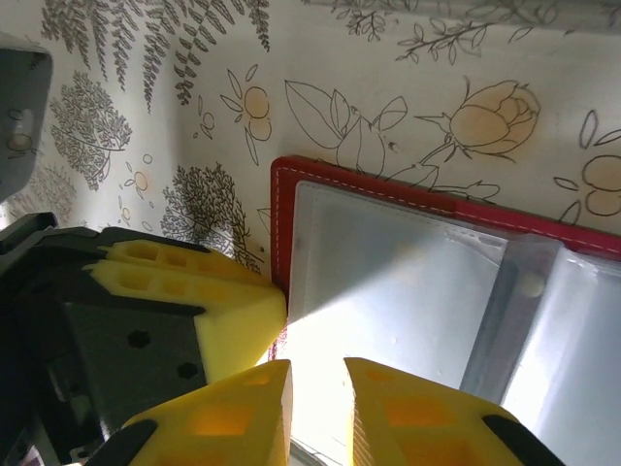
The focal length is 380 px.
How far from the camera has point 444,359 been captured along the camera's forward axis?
0.107 meters

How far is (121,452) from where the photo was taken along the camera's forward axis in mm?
55

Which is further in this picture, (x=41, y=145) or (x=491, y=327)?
(x=41, y=145)

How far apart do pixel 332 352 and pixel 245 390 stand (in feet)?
0.226

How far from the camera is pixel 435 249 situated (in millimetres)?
99

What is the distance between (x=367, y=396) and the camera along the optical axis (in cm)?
7.0

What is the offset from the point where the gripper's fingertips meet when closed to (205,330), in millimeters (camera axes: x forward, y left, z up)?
(15, 32, 8)

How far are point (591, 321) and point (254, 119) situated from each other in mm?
110

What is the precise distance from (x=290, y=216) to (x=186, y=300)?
0.042 metres

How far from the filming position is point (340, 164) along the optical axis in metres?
0.115

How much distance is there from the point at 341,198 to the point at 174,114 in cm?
8.1

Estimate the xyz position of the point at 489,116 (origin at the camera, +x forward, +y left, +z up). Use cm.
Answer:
(8.9, -4.2, 2.7)

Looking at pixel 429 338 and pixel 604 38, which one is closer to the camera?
pixel 604 38

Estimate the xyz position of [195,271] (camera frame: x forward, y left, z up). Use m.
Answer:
(0.130, 0.041, -0.013)

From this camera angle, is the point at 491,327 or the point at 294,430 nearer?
the point at 491,327

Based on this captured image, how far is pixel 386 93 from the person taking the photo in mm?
100

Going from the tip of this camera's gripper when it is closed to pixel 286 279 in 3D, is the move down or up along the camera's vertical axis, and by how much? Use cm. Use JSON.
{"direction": "up", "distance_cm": 1.9}

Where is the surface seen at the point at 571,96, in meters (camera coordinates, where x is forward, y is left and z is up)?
(0.079, -0.054, 0.029)

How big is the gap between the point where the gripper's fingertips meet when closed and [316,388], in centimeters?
6.4

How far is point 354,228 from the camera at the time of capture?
113 mm

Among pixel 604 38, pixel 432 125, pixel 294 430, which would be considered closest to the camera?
pixel 604 38

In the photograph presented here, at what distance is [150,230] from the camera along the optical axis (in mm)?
184

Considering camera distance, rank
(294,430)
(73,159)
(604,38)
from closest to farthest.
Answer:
(604,38), (294,430), (73,159)

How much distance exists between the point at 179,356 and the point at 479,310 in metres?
0.084

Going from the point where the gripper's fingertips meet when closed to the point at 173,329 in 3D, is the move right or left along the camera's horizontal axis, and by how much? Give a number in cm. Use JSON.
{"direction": "left", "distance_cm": 4.0}

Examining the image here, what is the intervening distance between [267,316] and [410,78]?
8.7 centimetres

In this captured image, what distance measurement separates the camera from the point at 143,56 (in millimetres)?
148
